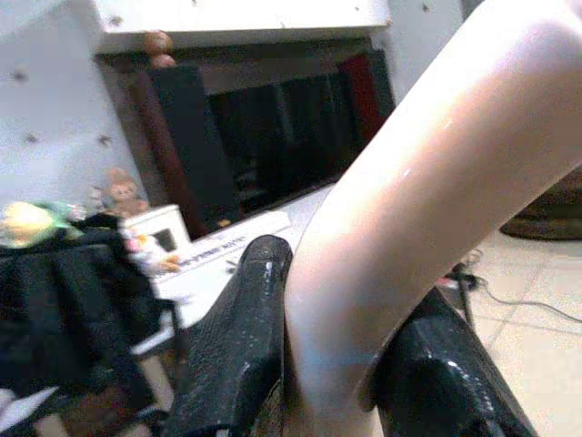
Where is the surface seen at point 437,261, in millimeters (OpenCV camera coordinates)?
(24, 8, 59)

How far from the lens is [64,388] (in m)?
0.606

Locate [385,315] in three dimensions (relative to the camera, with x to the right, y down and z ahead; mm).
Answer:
(15, 17, 60)

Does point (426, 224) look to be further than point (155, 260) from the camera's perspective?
No

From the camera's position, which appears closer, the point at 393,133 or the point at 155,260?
the point at 393,133

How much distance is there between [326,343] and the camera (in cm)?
6.3

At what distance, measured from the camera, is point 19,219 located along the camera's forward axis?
567mm

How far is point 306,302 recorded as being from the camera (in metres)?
0.063

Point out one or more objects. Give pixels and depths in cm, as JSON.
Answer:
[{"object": "pale curved handle", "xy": [409, 209], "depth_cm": 5.7}]

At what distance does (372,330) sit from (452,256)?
0.059ft

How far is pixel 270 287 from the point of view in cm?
6.7

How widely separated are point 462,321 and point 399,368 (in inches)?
0.55

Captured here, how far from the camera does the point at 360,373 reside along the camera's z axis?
0.065 metres

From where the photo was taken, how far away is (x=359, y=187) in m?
0.061

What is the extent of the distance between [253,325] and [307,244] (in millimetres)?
17

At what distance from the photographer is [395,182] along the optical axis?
0.057 meters

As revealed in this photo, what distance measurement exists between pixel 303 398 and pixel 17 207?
0.666 m

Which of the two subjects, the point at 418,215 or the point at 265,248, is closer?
the point at 418,215
